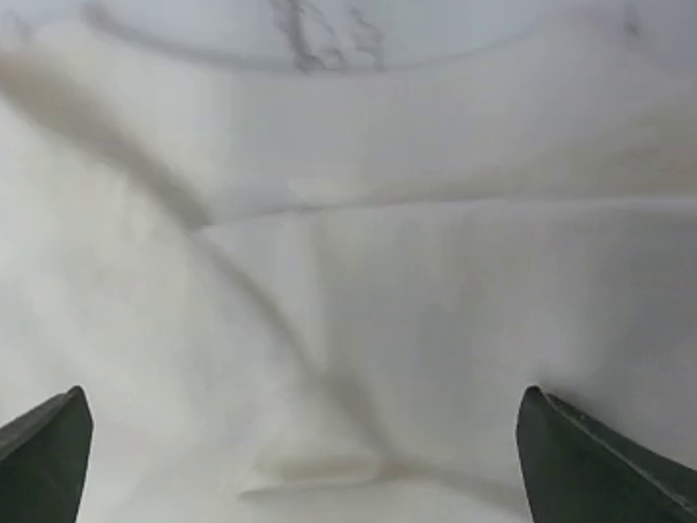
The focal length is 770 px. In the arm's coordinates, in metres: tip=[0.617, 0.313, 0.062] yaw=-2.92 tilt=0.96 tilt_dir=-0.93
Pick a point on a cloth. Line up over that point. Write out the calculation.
Cloth: pixel (304, 285)
Where the gripper would land: (388, 389)
Offset right in the image: about -0.022 m
Offset up in the image: about 0.025 m
Image right, in the arm's axes = (cos(yaw), sin(yaw)) = (cos(-2.92), sin(-2.92)) = (-0.976, -0.220)
Image up, in the arm's axes = (-sin(yaw), cos(yaw)) = (0.220, -0.976)
Move = offset right * image right + offset up * image up = -0.022 * (-0.976, -0.220) + 0.025 * (0.220, -0.976) = (0.027, -0.020) m
Goal = tip + move = (0.617, 0.313) + (0.027, -0.020) = (0.644, 0.293) m
Length of the move = sqrt(0.027^2 + (-0.020)^2) = 0.034 m
Lined up before the move (within 0.02 m)? 0.034 >= 0.02, so no
